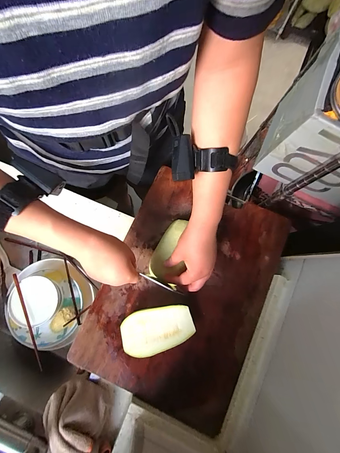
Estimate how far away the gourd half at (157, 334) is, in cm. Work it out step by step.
Opposite edges: (121, 341), (192, 318)
Actual span ≈ 15.4 cm
Apparent span = √((192 - 121)² + (341 - 318)²) = 75 px
Focal length ≈ 220 px
Distance = focal length · actual span / apparent span = 220 · 15.4 / 75 = 45.2 cm
